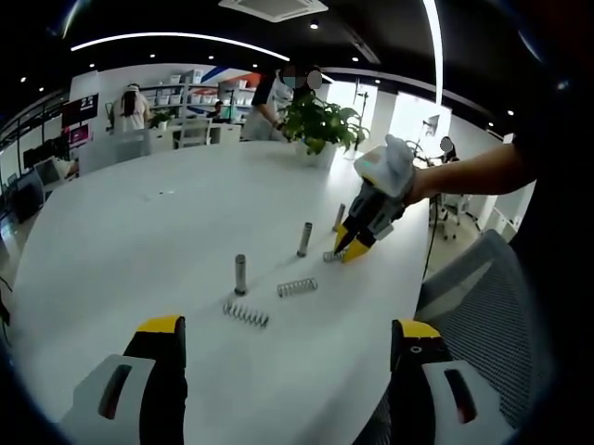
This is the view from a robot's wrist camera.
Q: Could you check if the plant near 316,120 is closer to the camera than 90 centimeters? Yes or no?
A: yes
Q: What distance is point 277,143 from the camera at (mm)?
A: around 1338 millimeters
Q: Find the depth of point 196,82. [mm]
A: around 3269 millimeters
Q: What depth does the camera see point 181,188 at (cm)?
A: around 45.8 centimeters
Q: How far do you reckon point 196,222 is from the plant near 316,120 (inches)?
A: around 24.6 inches
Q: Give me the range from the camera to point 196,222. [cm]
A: around 34.0 centimeters
